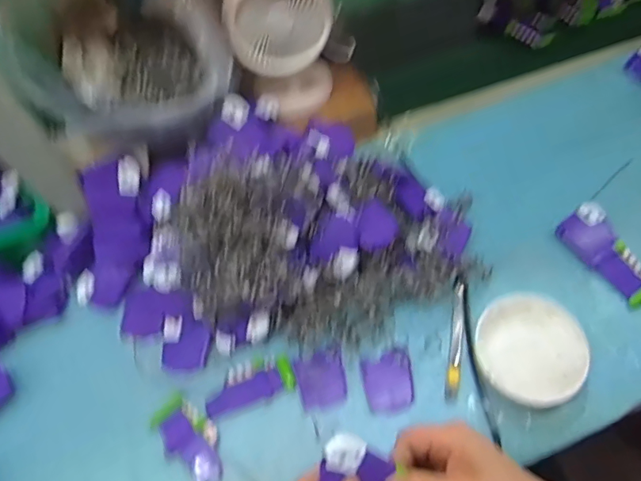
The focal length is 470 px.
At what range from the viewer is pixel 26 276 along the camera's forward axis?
1.830 feet

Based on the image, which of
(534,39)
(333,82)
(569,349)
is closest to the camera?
(569,349)

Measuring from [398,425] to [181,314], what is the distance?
0.256 meters

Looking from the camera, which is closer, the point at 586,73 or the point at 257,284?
the point at 257,284

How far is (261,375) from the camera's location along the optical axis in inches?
19.32

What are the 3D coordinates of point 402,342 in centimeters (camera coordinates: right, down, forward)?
(8.7, 10.8, 49.3)

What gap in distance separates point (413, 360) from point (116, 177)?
372mm

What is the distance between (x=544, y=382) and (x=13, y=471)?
19.99 inches

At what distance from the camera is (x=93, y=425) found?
0.489 meters

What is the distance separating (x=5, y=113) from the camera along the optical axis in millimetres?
444

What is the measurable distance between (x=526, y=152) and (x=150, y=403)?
1.755 ft

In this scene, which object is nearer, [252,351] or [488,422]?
[488,422]

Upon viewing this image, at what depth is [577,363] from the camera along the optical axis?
0.431m

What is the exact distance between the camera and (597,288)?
50.1cm

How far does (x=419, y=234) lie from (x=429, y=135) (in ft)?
0.570

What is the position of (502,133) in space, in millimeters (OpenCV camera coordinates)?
(243, -142, 608)

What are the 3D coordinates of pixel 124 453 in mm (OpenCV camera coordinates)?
(-188, 206, 473)

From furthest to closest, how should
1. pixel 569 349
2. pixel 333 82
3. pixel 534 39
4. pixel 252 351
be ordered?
pixel 534 39, pixel 333 82, pixel 252 351, pixel 569 349

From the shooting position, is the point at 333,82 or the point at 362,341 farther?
the point at 333,82

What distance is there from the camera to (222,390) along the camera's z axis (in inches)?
19.21

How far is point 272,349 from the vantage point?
50.0 centimetres

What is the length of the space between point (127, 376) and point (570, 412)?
1.467ft

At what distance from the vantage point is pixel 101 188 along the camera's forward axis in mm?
522
